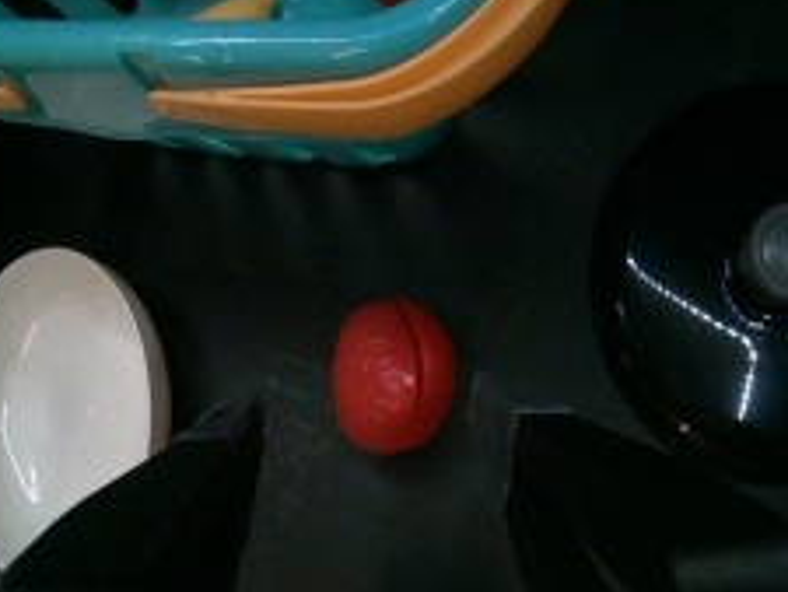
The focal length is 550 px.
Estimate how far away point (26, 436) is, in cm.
27.8
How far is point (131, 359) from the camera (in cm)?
26.9
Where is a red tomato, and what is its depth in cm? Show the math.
Pixel: (390, 376)
Edges: (334, 376), (457, 376)
Apparent span = 457 - 334 = 123 px
Physical span: about 4.4 cm
Distance = focal length * physical span / apparent span = 550 * 4.4 / 123 = 19.7 cm
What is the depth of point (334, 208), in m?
0.254
